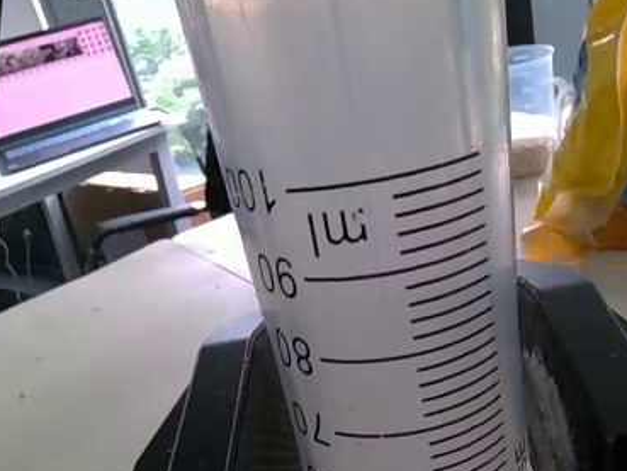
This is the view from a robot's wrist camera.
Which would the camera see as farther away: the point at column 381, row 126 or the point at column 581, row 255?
point at column 581, row 255
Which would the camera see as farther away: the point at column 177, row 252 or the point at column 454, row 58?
point at column 177, row 252
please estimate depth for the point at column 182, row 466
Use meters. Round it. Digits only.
0.06
